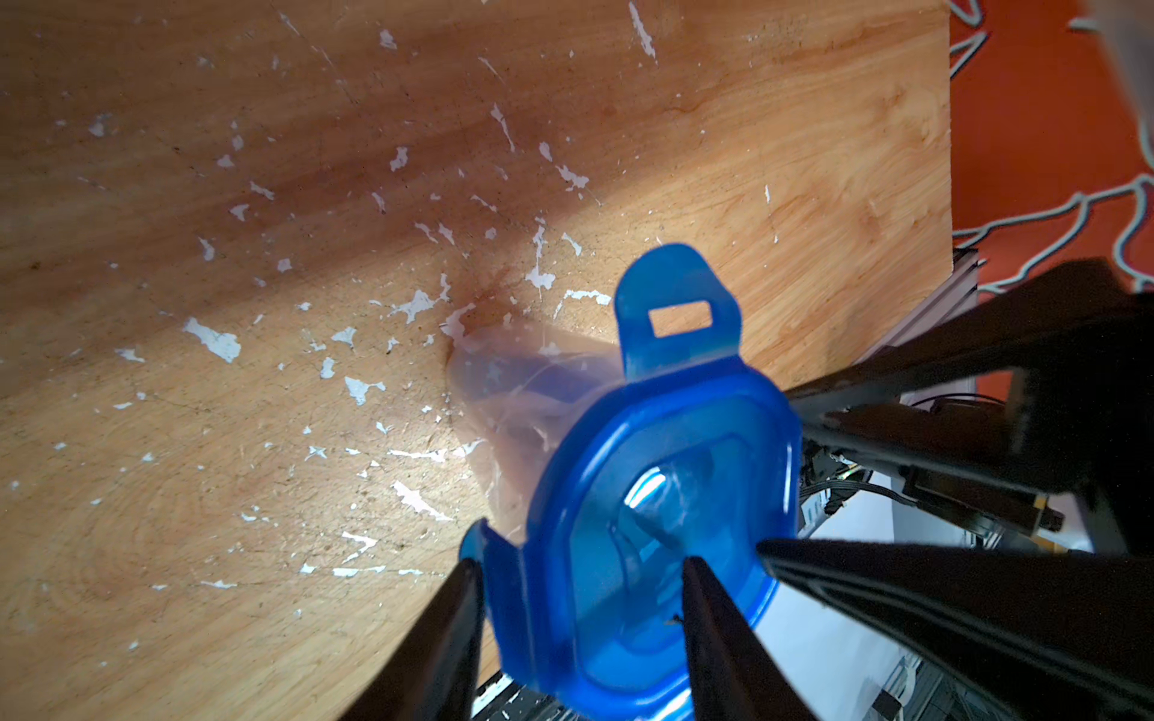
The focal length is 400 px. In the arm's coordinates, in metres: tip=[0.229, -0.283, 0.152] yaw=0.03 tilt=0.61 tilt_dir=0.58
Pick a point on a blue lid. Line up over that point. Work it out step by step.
Blue lid: at (659, 482)
Where the gripper would land: (584, 577)
Error right in the picture ≈ 0.018 m
Error up in the picture ≈ 0.019 m
Picture right, in the arm's axes = (cos(yaw), sin(yaw)) = (cos(0.03), sin(0.03)) = (1.000, 0.030)
Picture up, in the arm's axes = (-sin(yaw), cos(yaw)) = (-0.030, 1.000)
Move = error right * picture right + error up * picture up = 0.018 * (1.000, 0.030) + 0.019 * (-0.030, 1.000) = (0.017, 0.020) m
Goal = tip + move = (0.229, -0.283) + (0.017, 0.020) = (0.246, -0.263) m
Length of the move = sqrt(0.017^2 + 0.020^2) = 0.026 m
Lined up before moving (within 0.02 m)? 0.026 >= 0.02, so no
